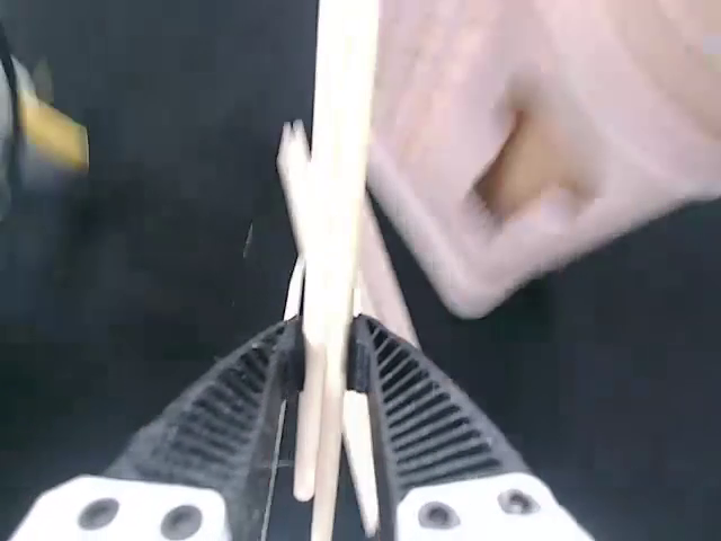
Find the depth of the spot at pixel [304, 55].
31.3 cm
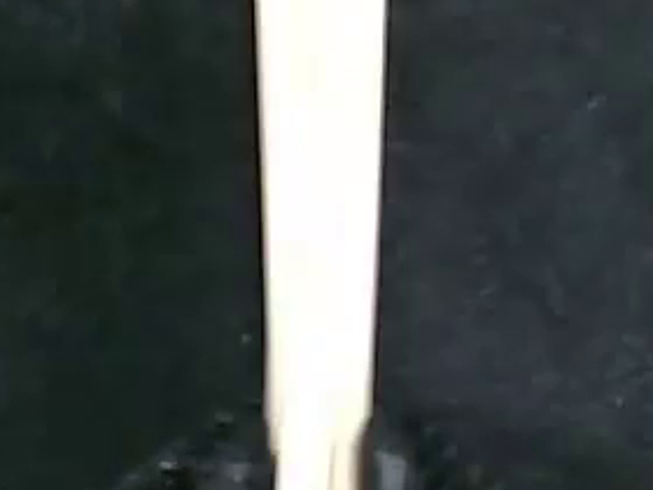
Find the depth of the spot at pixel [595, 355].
11.8 cm
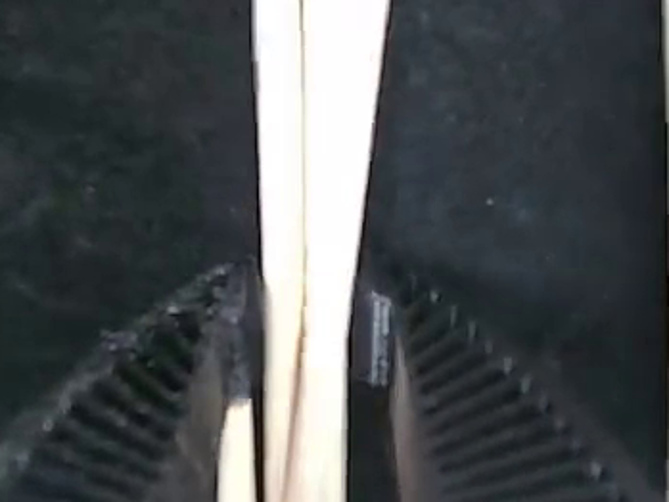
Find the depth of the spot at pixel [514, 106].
11.2 cm
